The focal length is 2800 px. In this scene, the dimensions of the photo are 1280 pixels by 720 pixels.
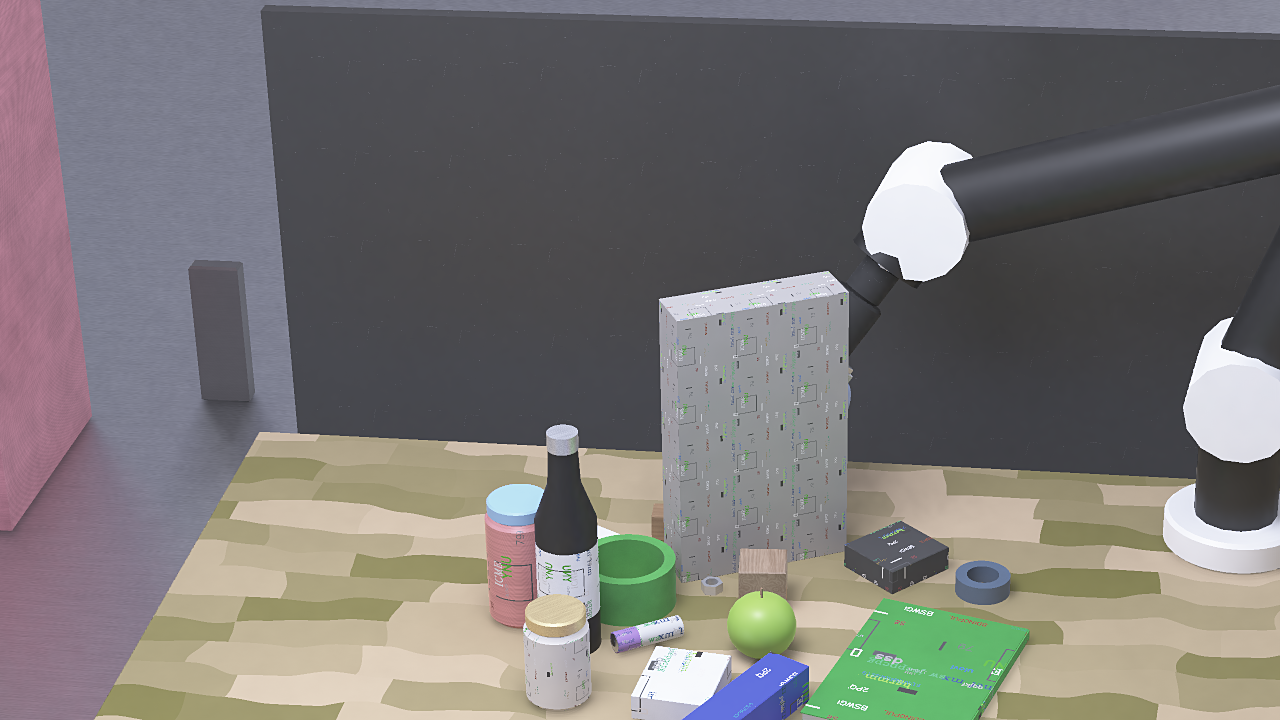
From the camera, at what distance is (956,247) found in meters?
2.839

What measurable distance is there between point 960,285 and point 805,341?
0.431 metres

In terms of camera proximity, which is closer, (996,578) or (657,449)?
(996,578)

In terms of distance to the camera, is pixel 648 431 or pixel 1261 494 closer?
pixel 1261 494

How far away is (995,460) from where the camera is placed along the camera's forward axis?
3.208 m

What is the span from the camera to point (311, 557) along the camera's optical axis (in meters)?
2.876

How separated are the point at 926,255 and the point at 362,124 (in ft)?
2.252

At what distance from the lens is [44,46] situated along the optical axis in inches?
166.52

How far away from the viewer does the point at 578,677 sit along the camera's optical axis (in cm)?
259.6

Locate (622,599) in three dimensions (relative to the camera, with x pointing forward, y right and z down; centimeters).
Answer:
(272.8, -1.7, 23.4)

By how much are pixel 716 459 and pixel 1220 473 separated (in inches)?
19.88

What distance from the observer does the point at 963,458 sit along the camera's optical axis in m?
3.213

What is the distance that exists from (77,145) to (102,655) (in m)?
1.937

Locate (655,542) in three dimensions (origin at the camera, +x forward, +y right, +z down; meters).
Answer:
(2.791, 0.015, 0.182)

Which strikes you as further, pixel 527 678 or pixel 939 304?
pixel 939 304

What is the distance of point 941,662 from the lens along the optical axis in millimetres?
2649

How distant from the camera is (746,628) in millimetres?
2652
